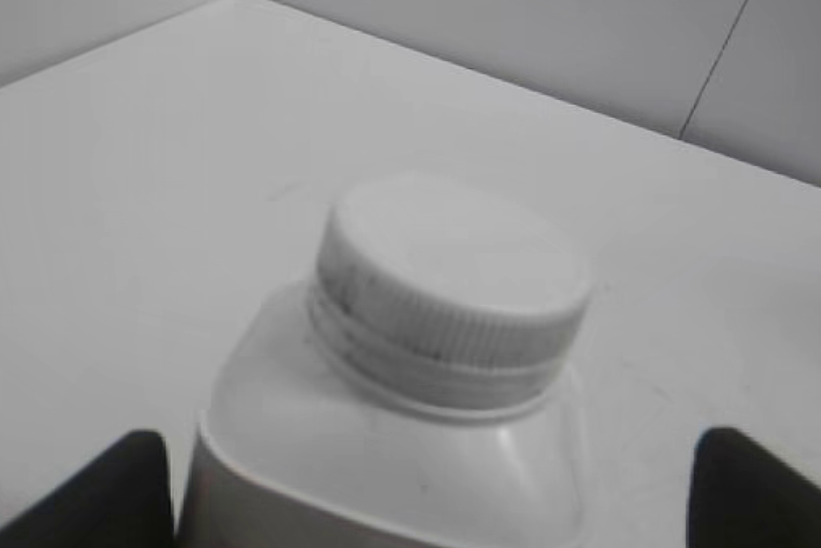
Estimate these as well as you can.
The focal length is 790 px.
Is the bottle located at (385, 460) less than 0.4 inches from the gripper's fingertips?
nope
